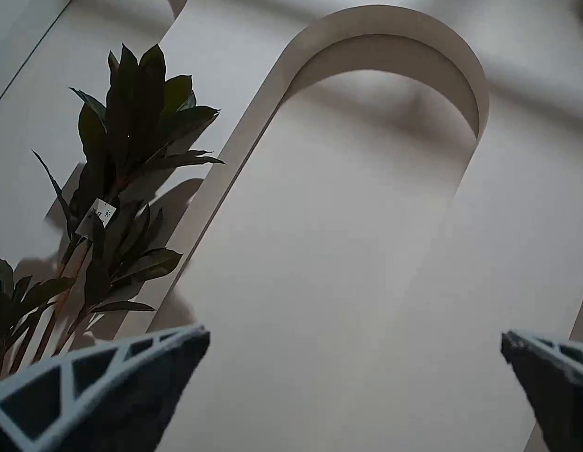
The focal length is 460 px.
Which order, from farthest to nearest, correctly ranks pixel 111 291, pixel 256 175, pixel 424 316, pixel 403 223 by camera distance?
pixel 256 175 > pixel 403 223 > pixel 111 291 > pixel 424 316

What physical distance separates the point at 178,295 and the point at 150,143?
0.580 m

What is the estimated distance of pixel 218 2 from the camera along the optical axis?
1.781 meters

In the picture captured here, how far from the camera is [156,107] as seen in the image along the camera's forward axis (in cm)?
139.3

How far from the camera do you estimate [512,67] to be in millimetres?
1482

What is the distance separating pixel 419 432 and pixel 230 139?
1.138 metres

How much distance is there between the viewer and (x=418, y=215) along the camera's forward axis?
1.612 metres

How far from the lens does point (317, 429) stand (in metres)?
1.499

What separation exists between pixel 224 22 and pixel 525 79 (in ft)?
3.793

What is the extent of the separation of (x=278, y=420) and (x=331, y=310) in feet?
1.331

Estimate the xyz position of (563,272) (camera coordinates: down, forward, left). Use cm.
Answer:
(15.2, 128.7, -83.0)

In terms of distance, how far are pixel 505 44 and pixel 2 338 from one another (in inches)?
76.18

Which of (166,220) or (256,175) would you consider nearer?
(166,220)

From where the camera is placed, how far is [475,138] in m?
1.644

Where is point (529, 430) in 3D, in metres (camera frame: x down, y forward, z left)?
(0.601, 1.203, -0.673)

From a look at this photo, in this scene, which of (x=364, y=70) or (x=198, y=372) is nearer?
(x=198, y=372)

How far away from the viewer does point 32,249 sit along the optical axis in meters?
1.673

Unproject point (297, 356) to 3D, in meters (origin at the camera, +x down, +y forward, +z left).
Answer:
(0.453, 1.574, -0.013)

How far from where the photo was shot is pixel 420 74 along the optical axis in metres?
1.751

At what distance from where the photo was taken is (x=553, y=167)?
1.370 metres

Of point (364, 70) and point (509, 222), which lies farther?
point (364, 70)

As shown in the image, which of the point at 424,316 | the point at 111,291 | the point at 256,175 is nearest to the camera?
the point at 424,316

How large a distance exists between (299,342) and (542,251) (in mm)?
860
